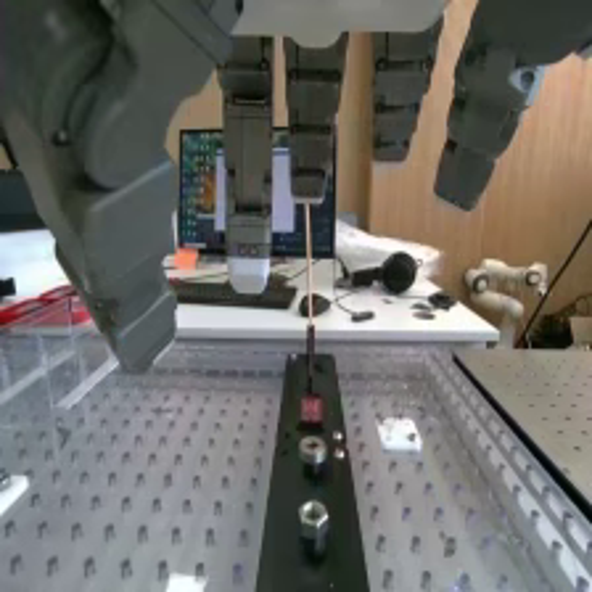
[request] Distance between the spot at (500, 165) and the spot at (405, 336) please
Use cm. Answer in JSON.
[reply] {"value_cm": 239.3}
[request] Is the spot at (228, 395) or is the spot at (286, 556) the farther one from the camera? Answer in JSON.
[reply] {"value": "spot at (228, 395)"}
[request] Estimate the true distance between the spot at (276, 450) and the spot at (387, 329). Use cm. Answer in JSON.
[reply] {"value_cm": 60.5}
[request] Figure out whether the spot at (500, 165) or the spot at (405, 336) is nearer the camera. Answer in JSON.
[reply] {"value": "spot at (405, 336)"}
